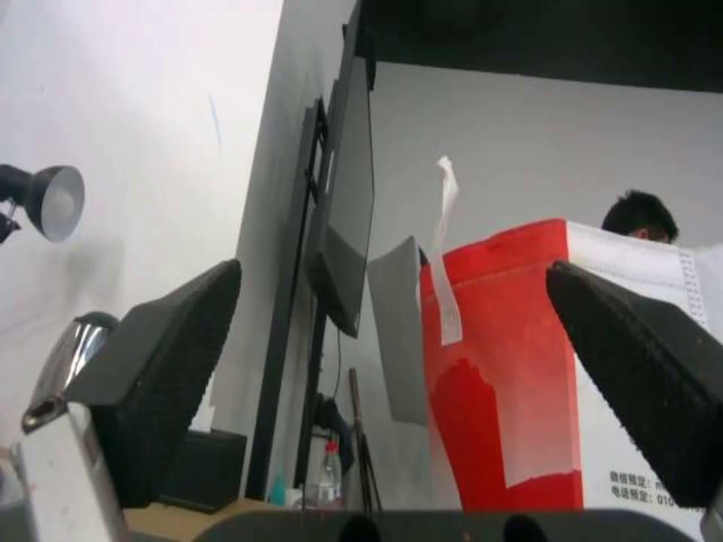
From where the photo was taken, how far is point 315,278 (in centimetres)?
87.8

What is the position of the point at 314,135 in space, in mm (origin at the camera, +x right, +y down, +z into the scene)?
(-131, -287, 1025)

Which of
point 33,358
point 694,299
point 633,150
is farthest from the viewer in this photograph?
point 633,150

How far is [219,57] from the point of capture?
0.950m

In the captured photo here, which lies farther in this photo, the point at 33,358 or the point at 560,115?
the point at 560,115

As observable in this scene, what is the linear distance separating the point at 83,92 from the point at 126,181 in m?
0.241

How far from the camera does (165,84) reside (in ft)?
3.122

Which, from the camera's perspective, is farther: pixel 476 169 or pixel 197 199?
pixel 476 169

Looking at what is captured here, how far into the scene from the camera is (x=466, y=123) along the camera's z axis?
282.9cm

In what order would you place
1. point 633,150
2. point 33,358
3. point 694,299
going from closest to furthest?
point 694,299, point 33,358, point 633,150

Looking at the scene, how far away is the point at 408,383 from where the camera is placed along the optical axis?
192.5 centimetres

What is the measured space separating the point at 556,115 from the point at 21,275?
3124mm

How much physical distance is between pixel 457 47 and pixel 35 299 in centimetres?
279.3

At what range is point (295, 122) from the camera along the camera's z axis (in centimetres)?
114.9

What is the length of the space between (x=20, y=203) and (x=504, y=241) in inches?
34.82

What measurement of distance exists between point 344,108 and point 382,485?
2251 millimetres

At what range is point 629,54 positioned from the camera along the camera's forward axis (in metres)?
2.724

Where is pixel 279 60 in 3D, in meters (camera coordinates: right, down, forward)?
(-0.219, -0.428, 0.984)

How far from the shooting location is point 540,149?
8.997 ft

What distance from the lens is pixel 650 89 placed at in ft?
9.065

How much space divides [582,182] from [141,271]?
9.314ft

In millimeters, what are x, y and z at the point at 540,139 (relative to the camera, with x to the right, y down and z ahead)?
(1352, -754, 2754)

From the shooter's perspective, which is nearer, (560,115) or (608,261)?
(608,261)
